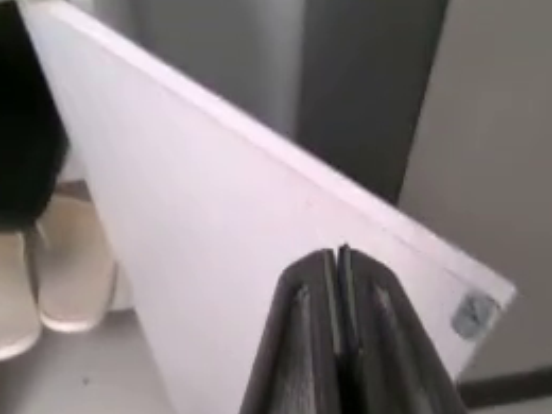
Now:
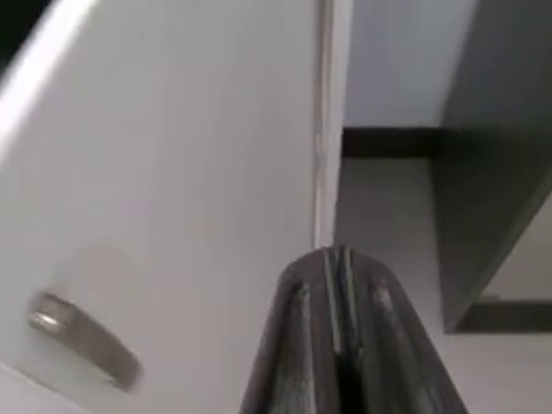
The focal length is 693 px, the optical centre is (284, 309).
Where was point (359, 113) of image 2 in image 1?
hidden
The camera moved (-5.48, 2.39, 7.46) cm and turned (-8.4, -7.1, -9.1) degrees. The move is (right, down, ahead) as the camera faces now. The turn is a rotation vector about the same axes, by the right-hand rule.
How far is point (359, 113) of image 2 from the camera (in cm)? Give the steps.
In image 1: hidden, so can't triangulate
Estimated depth ≈ 101.6 cm
